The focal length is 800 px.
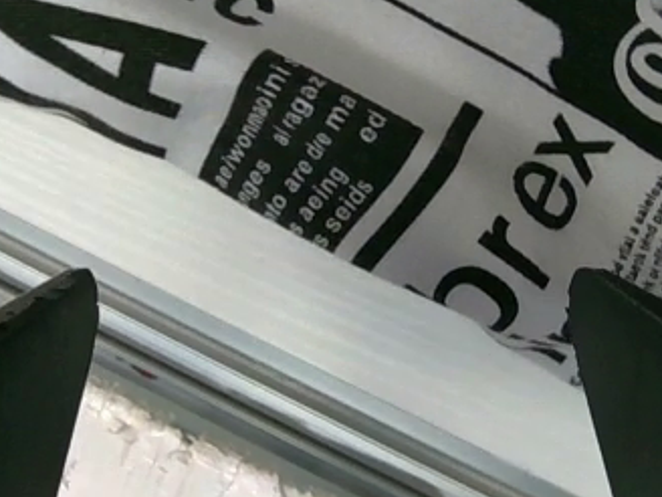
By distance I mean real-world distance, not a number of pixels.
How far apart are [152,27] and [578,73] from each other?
0.103 metres

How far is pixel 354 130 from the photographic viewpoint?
7.84 inches

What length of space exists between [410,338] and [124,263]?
0.089 metres

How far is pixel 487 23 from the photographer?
0.607ft

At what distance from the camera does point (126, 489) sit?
0.278m

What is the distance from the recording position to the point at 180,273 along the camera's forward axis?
0.240m

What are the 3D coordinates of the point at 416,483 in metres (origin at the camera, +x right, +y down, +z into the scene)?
(0.026, 0.072, 0.252)

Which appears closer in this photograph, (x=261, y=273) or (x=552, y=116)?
(x=552, y=116)

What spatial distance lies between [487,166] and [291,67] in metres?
0.055

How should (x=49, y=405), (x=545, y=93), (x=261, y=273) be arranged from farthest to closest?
(x=261, y=273) → (x=545, y=93) → (x=49, y=405)

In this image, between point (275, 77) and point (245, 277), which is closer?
point (275, 77)

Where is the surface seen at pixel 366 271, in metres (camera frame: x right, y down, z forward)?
(0.010, 0.006, 0.221)

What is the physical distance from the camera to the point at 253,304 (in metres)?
0.238

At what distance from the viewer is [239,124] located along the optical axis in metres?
0.201

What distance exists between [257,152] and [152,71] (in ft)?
0.110

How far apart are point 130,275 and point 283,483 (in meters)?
0.082

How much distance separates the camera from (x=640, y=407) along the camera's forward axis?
117mm

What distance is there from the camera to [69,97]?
19.2cm

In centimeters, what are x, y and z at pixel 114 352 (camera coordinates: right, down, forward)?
(-7.0, 3.3, 26.1)

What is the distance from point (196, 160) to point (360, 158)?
0.044 meters

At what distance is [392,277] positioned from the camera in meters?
0.220

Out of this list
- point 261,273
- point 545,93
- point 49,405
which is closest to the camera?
point 49,405
